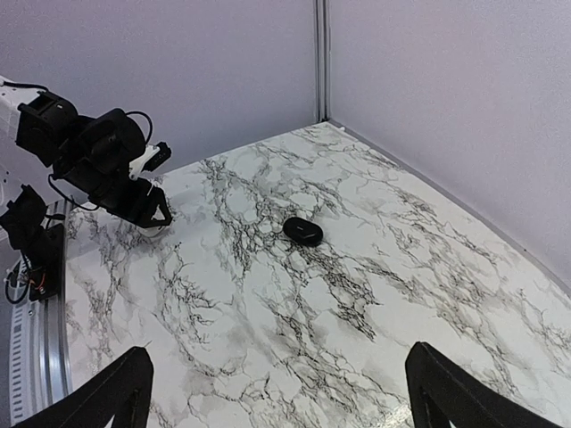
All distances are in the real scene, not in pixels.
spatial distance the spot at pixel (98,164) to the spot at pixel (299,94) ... 24 in
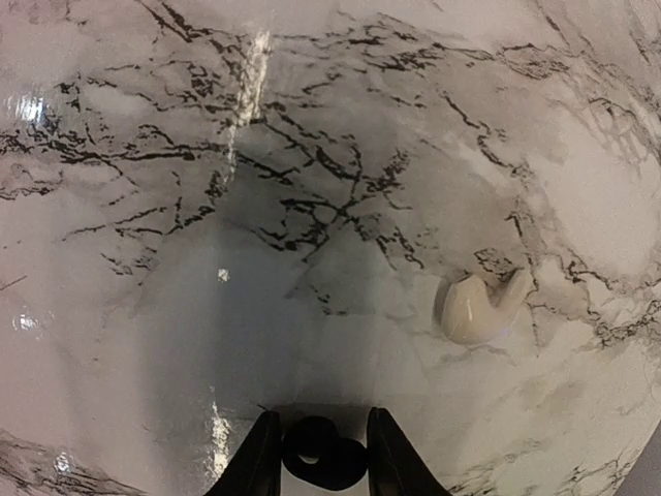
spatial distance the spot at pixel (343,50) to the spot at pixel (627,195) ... 4 in
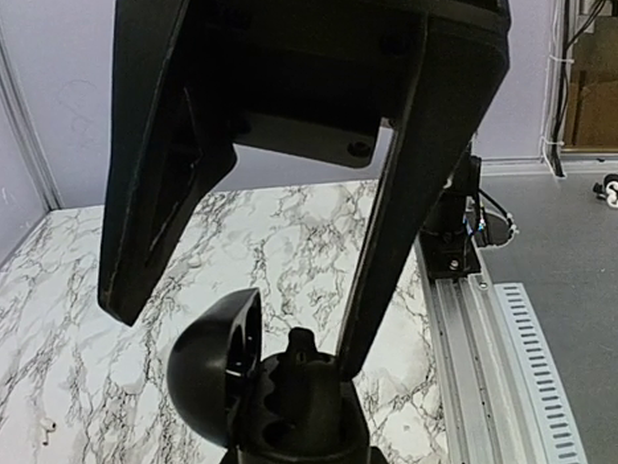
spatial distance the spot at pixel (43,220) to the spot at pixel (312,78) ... 34 in
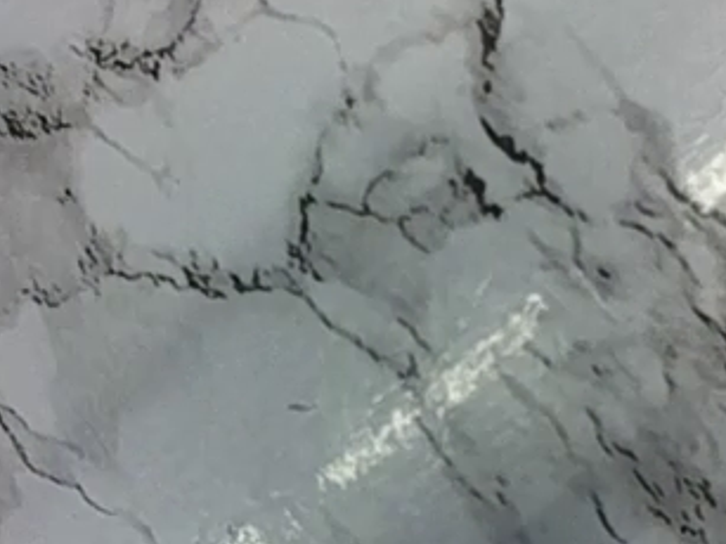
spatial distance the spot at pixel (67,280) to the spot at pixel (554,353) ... 3 in
